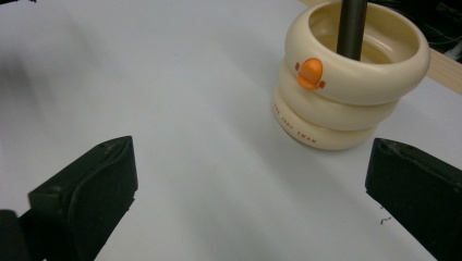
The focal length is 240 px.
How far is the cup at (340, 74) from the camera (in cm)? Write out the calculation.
True size ≈ 9.6 cm
Edge pixels: (282, 63), (412, 89)
Apparent size = √((412 − 282)² + (89 − 63)²) = 133 px
Distance from the camera = focal length × true size / apparent size = 240 × 9.6 / 133 = 17.3 cm
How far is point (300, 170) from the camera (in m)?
0.216
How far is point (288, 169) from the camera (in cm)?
21.7
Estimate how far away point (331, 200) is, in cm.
20.1
